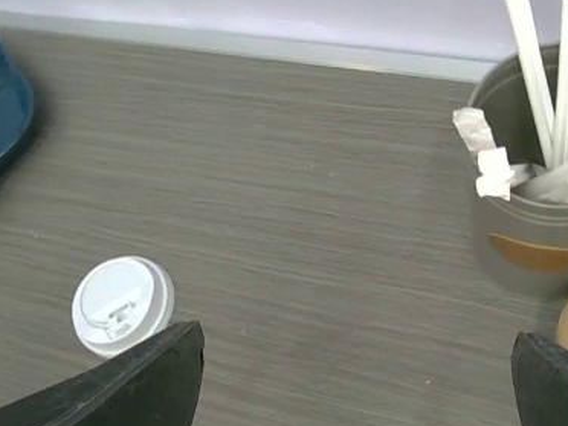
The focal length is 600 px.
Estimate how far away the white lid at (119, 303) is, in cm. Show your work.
Actual size ≈ 8.8 cm
Edge pixels: (75, 328), (168, 276)
Apparent size = sqrt((168 - 75)^2 + (328 - 276)^2) = 107 px
Distance from the camera = focal length * actual size / apparent size = 600 * 8.8 / 107 = 49.3 cm
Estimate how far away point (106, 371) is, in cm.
10.9
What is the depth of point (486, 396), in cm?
42.9
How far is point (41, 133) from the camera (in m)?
0.608
